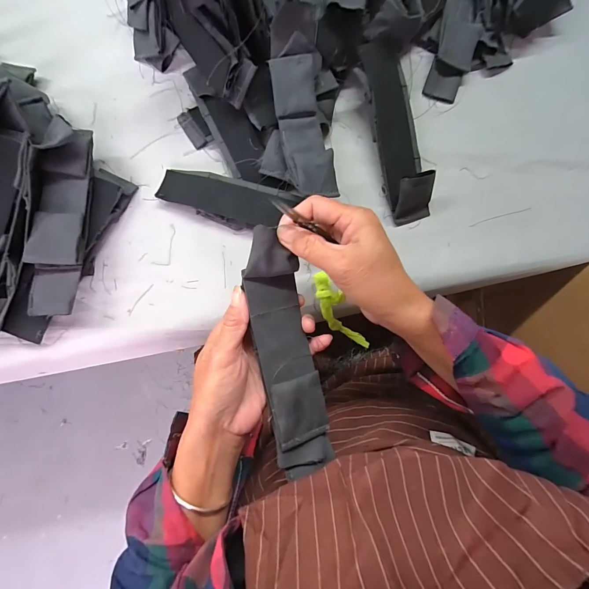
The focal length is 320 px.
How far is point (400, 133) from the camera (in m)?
0.338
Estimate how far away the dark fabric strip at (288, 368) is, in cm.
26.4
